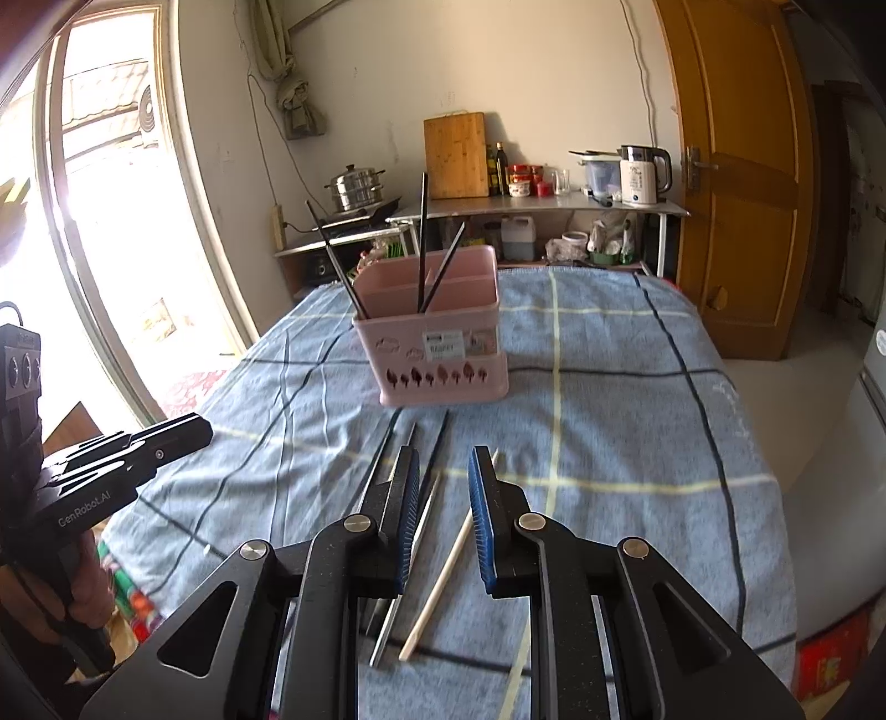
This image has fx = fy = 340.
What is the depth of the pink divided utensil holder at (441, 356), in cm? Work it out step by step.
Physical size ~ 13.8 cm
Edge pixels: (359, 336), (498, 322)
Size in pixels = sqrt((498 - 359)**2 + (336 - 322)**2) = 140 px
Distance from the camera = focal length * physical size / size in pixels = 340 * 13.8 / 140 = 33.5 cm
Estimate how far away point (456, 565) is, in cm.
22.3
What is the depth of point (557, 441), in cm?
29.6
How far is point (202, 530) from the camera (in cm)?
26.6
